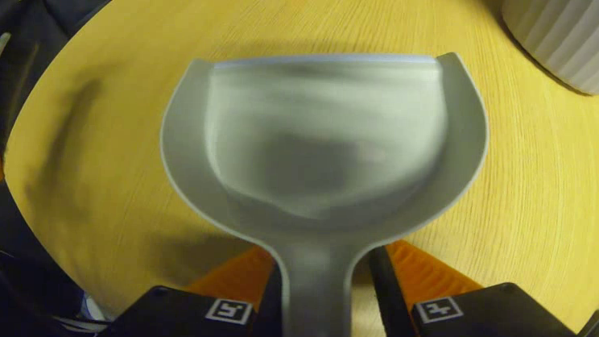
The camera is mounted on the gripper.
1. Give me the range from the camera to the desktop at [539, 171]. (Unit: cm) Round it.
13 centimeters
2. What is the depth value of point [339, 36]? (Unit: cm) Round it.
20 centimeters
3. I wonder if point [200, 45] is further away from the camera than the dustpan at [322, 139].
yes
